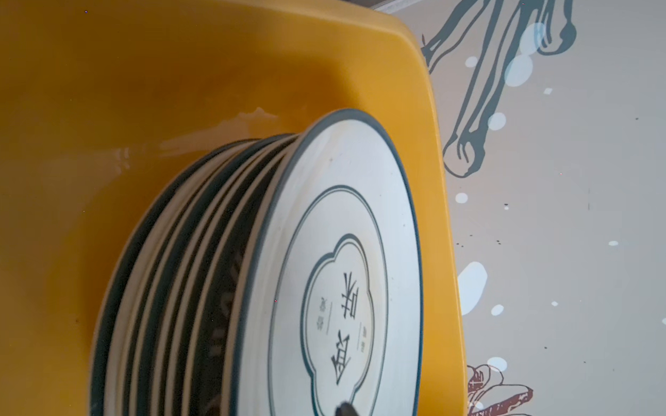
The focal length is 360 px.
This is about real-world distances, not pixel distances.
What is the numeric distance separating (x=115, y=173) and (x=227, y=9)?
69 millimetres

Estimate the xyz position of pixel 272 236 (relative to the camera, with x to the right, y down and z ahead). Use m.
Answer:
(-0.016, 0.007, 0.091)

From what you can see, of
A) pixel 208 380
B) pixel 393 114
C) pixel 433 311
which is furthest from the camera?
pixel 433 311

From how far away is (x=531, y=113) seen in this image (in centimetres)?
28.8

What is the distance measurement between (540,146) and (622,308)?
145 mm

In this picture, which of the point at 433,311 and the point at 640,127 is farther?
the point at 640,127

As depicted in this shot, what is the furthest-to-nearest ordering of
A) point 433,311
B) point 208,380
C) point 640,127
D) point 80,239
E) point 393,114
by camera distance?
point 640,127
point 433,311
point 393,114
point 80,239
point 208,380

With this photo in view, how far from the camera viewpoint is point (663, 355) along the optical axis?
33.1 centimetres

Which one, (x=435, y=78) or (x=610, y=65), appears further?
(x=435, y=78)

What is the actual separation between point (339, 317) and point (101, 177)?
0.100 meters

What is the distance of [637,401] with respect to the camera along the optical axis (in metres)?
0.359

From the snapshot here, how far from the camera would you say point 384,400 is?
7.31 inches

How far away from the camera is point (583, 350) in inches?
14.10

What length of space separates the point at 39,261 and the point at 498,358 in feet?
1.370

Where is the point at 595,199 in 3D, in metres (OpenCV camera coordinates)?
(0.190, -0.005, 0.298)

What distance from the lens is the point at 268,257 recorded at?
3.51 inches

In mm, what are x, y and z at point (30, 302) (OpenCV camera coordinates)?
(-94, 27, 98)

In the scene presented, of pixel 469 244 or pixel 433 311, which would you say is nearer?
pixel 433 311

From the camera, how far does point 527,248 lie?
335 millimetres

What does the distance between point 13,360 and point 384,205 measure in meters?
0.152

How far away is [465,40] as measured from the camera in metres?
0.282

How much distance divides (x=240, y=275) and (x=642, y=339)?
37.5 centimetres

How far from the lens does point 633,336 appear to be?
0.333m
